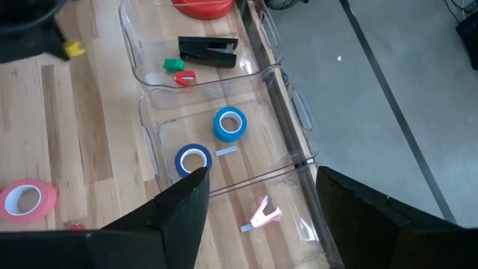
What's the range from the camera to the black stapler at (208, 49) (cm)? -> 48.3
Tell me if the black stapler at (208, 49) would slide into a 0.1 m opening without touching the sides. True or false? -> true
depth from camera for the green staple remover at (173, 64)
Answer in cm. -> 46.4
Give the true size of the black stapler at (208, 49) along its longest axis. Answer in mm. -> 109
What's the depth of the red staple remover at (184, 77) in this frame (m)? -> 0.469
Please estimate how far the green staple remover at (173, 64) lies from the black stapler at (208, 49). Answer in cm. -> 7.5
